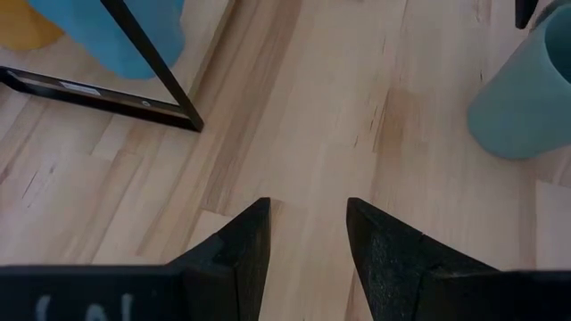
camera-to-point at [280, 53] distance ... 12 in
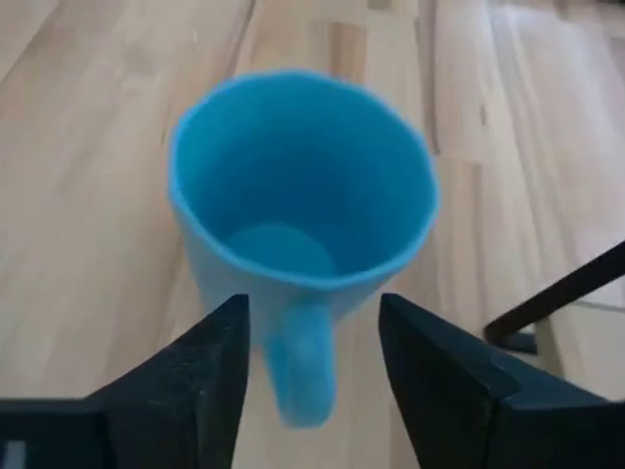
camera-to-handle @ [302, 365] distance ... 5 in
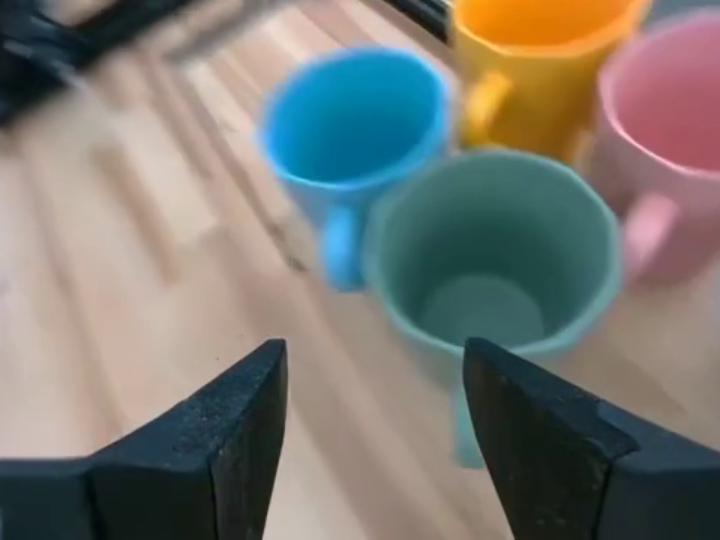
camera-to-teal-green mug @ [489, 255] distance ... 10 in
